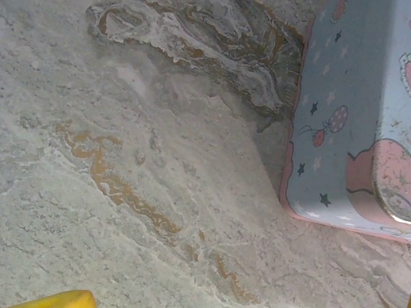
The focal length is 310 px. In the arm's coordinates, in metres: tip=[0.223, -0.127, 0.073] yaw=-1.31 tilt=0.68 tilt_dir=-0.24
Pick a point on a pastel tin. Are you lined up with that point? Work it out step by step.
Pastel tin: at (383, 119)
Where the gripper would land if lowered vertically: (204, 279)
Offset right in the image: about 0.040 m
Offset up in the image: about 0.058 m
Image right, in the arm's axes = (cos(yaw), sin(yaw)) = (cos(-1.31), sin(-1.31)) = (0.258, -0.966)
Image up, in the arm's axes = (-sin(yaw), cos(yaw)) = (0.966, 0.258)
Move = offset right * image right + offset up * image up = 0.040 * (0.258, -0.966) + 0.058 * (0.966, 0.258) = (0.066, -0.024) m
New position = tip + move = (0.223, -0.127) + (0.066, -0.024) = (0.289, -0.151) m
Length of the move = sqrt(0.066^2 + (-0.024)^2) = 0.070 m
Lined up (within 0.02 m)? 0.070 >= 0.02, so no
